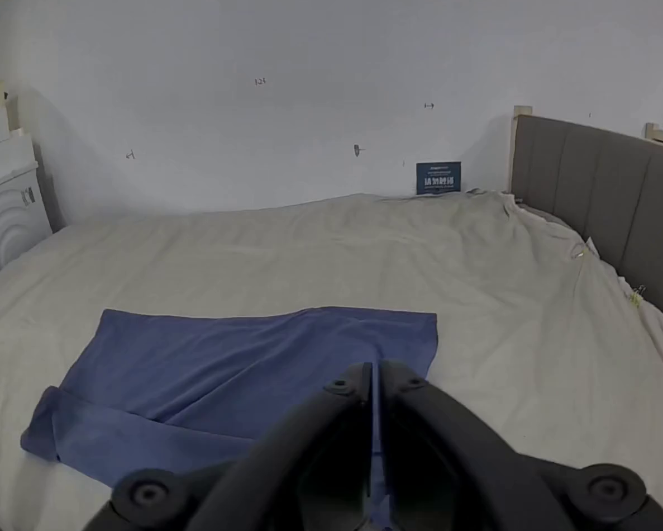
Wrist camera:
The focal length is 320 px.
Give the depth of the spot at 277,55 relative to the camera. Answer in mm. 944 millimetres
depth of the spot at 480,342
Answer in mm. 445 millimetres
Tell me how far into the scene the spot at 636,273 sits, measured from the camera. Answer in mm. 416 millimetres
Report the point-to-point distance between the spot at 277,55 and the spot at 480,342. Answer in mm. 1077 millimetres
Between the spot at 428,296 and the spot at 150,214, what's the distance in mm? 1249 millimetres
